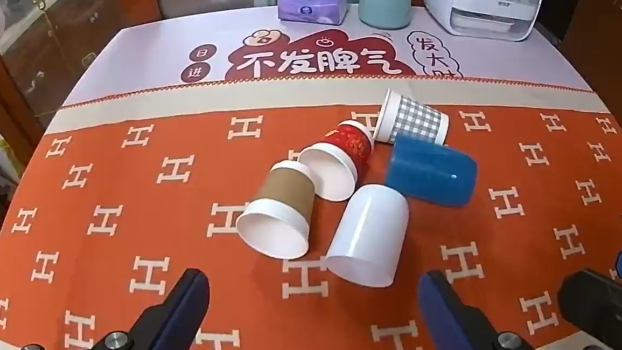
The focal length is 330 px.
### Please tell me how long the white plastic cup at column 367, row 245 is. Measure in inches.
About 4.1 inches, I think.

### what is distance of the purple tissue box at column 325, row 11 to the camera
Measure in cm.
Around 63.7 centimeters.

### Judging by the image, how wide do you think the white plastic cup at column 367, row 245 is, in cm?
Just about 6.6 centimeters.

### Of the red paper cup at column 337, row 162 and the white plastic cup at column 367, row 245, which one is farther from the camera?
That's the red paper cup.

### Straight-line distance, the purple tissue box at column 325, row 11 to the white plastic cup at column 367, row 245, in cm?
53.8 centimeters or so.

